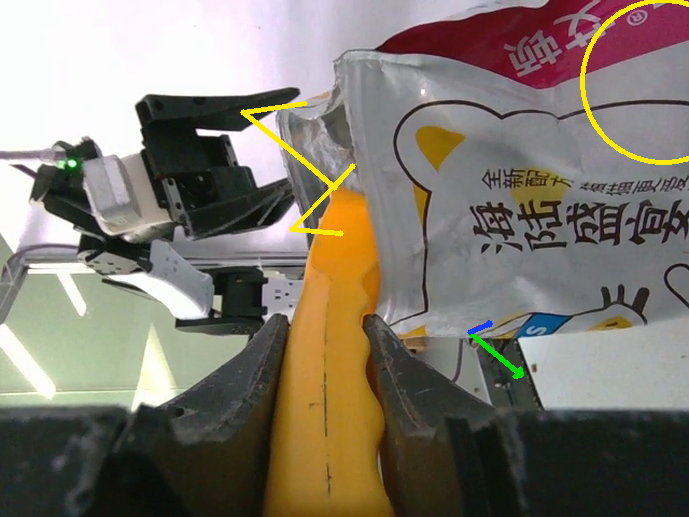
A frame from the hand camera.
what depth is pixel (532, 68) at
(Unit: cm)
21.8

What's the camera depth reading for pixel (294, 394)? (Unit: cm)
9.3

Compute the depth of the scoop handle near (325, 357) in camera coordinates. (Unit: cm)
10.4

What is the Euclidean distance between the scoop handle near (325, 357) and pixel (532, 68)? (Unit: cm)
18.4

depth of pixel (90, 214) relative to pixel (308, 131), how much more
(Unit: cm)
11.4

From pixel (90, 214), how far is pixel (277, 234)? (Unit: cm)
61.6

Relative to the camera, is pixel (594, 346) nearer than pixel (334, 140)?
Nope

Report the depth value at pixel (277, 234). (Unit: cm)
101.6

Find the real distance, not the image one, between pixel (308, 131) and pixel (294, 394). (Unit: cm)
22.6

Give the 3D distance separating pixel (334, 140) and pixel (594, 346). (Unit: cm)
36.3

